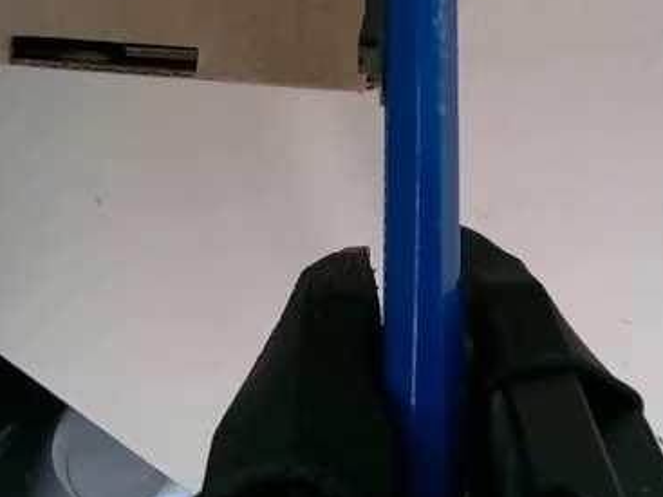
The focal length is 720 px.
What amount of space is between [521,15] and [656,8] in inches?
1.15

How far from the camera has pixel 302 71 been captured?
0.108 meters

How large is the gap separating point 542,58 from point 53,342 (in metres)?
0.170

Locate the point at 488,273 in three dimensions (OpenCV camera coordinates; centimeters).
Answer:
(1.7, 0.3, 7.5)

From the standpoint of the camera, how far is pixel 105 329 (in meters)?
0.223

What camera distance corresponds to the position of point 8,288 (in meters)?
0.227

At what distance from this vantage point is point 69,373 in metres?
0.233

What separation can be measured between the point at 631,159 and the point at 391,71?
0.116 m

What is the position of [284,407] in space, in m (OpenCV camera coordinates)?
(-0.004, 0.014, 0.064)

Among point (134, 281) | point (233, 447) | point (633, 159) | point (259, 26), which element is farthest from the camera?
point (134, 281)

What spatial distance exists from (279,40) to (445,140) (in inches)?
1.94

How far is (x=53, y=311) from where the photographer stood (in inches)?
8.90

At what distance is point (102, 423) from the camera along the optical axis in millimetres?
236

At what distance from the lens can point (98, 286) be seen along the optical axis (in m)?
0.218

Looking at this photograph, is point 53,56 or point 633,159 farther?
point 633,159

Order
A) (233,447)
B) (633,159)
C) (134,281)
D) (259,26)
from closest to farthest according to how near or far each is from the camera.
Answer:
(233,447), (259,26), (633,159), (134,281)

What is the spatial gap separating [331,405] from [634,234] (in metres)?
0.131

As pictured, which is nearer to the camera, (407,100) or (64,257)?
(407,100)

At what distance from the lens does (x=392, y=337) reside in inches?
2.68

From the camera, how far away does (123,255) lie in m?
0.211

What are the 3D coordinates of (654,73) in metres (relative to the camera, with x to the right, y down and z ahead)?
(0.073, -0.040, 0.156)

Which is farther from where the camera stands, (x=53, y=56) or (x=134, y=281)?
(x=134, y=281)

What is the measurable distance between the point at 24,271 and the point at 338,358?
0.597 feet
